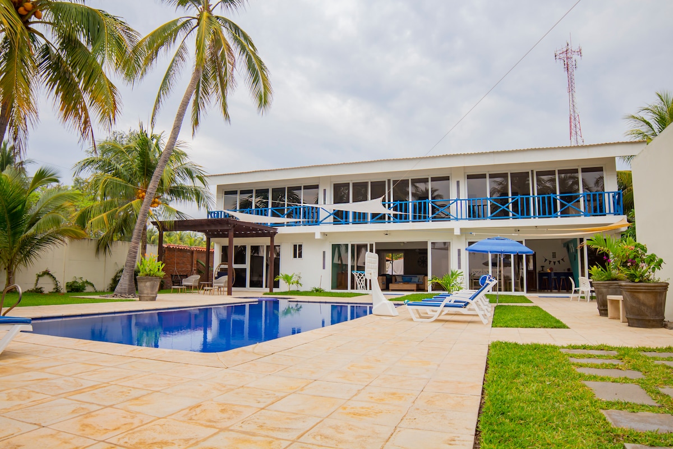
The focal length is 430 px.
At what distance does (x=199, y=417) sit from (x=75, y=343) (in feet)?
10.9

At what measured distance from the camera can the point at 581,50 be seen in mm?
25672

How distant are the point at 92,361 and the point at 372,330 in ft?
12.1

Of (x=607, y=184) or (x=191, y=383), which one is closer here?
(x=191, y=383)

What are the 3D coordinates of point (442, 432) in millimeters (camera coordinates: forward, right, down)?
(2340, 570, 1120)

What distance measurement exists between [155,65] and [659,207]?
12.1 m

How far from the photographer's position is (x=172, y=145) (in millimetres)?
11750

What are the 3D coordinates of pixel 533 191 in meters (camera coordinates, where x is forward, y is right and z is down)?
(15.12, 6.84, -1.16)

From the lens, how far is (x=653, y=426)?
236cm

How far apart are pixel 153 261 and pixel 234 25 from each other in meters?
6.92

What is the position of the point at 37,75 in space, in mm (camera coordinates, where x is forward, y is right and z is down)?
(8016, -5514, -2749)

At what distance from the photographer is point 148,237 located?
36.0 meters

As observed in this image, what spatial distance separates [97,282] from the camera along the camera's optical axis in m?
15.1

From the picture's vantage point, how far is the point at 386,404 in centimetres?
285

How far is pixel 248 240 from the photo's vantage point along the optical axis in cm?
1778

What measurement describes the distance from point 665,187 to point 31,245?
14474mm

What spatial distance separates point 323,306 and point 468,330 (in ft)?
19.4

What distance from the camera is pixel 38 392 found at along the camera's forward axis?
3033 mm

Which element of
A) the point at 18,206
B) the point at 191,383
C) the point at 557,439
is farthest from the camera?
the point at 18,206

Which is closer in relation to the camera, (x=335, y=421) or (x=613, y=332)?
(x=335, y=421)

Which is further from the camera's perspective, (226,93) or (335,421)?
(226,93)

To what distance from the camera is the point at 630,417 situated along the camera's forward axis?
2.53 metres

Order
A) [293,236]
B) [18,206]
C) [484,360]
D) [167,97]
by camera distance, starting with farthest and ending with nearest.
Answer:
[293,236] → [167,97] → [18,206] → [484,360]
